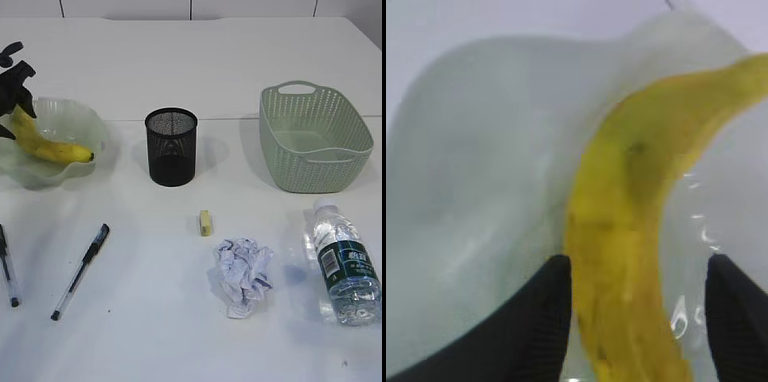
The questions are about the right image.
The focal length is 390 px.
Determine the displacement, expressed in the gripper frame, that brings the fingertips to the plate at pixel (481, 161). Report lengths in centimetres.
6.5 centimeters to the left, 2.2 centimeters up and 5.3 centimeters forward
